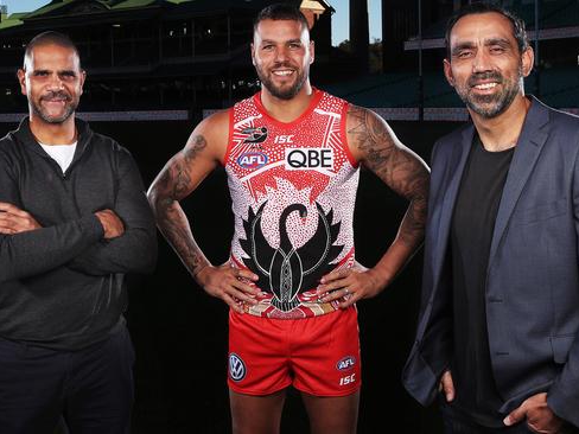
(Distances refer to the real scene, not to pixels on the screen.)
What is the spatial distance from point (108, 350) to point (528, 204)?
1693 mm

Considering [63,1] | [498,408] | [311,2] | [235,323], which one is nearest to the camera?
[498,408]

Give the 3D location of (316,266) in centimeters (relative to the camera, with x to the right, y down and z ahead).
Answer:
(12, 22, 328)

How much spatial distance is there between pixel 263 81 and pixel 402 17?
115 feet

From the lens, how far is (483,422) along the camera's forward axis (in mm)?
2425

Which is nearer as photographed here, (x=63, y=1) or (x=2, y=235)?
(x=2, y=235)

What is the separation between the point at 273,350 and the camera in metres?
3.25

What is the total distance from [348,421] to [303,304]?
0.56m

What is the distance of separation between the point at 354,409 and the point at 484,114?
1543 millimetres

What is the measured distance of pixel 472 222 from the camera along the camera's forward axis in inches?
95.2

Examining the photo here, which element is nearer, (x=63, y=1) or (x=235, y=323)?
(x=235, y=323)

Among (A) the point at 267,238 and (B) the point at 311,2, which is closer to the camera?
(A) the point at 267,238

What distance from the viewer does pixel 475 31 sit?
95.4 inches

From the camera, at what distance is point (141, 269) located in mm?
3005

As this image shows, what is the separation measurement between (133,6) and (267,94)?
40323mm

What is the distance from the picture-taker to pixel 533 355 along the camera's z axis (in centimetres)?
227

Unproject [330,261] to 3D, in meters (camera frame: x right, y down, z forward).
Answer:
(0.18, 0.20, 3.29)

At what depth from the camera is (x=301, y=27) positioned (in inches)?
124

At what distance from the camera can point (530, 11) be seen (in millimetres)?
29877

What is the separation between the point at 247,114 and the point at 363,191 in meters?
9.13

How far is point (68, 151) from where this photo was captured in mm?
2982

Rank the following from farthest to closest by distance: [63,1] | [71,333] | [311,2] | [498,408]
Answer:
[63,1] > [311,2] > [71,333] > [498,408]

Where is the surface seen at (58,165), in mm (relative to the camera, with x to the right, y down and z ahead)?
(-905, -203, 2904)
